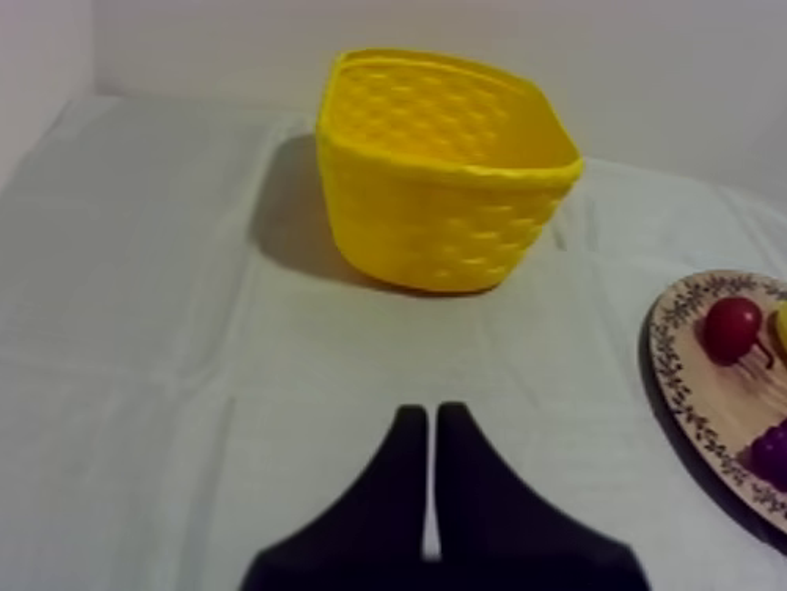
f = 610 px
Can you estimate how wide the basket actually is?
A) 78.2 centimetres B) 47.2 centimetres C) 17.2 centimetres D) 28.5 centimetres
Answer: C) 17.2 centimetres
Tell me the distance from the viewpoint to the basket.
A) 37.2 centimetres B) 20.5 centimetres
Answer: A) 37.2 centimetres
